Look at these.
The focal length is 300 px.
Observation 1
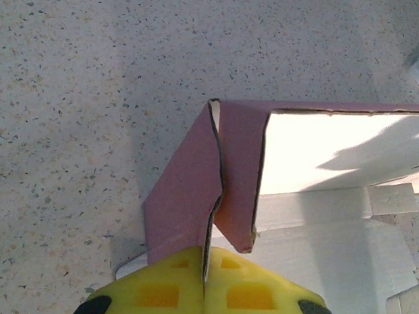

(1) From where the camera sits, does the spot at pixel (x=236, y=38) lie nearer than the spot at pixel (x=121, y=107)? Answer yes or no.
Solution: no
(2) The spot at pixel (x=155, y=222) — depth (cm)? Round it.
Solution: ~16 cm
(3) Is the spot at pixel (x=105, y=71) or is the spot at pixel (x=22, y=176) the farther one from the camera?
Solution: the spot at pixel (x=105, y=71)
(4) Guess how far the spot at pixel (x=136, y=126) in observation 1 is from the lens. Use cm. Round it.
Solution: ~21 cm
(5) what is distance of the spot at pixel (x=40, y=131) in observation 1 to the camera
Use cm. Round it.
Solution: ~19 cm
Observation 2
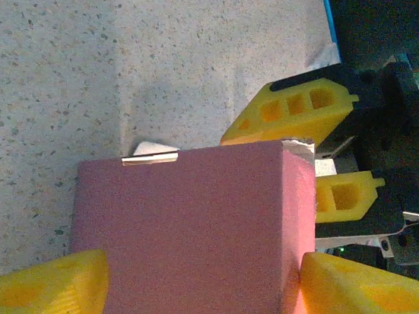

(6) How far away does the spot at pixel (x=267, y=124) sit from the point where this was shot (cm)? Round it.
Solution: ~14 cm
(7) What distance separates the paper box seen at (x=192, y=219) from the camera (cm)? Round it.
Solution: ~11 cm
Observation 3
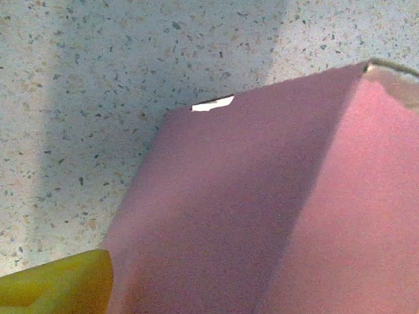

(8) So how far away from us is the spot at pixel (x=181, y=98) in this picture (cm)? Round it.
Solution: ~17 cm
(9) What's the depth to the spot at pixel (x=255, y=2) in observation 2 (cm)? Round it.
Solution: ~35 cm
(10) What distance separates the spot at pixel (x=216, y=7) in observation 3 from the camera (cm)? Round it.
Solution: ~16 cm
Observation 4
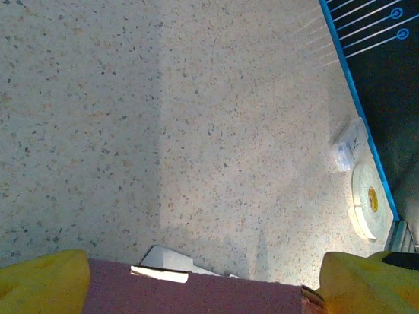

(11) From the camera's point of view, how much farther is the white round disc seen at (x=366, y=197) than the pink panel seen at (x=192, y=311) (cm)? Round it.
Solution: ~36 cm
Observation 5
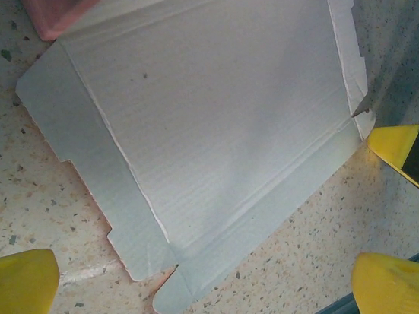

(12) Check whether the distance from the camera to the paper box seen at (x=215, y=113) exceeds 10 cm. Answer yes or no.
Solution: yes
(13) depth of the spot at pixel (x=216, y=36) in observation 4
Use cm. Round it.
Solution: ~29 cm
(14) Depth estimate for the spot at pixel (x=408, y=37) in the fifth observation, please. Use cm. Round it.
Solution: ~30 cm
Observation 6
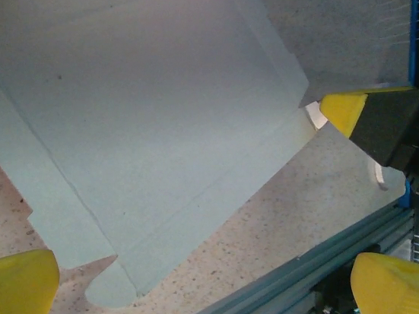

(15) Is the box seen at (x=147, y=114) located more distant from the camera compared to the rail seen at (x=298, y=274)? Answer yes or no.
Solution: no
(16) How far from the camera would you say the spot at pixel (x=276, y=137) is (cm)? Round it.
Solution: ~24 cm
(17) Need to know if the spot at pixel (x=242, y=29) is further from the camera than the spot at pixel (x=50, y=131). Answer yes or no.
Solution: yes
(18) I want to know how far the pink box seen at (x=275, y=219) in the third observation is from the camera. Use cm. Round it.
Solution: ~5 cm
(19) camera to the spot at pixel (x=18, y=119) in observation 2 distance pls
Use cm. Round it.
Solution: ~15 cm
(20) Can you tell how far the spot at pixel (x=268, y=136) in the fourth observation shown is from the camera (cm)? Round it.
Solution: ~32 cm
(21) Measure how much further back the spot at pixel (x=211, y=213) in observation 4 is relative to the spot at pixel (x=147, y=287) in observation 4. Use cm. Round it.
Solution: ~11 cm
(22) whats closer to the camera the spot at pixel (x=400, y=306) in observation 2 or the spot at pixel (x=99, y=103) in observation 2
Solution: the spot at pixel (x=400, y=306) in observation 2
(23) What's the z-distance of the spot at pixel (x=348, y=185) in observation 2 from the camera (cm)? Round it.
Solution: ~12 cm
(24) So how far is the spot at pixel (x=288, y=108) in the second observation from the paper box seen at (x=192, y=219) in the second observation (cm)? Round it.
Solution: ~7 cm
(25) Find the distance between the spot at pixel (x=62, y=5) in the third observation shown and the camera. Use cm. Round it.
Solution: ~14 cm
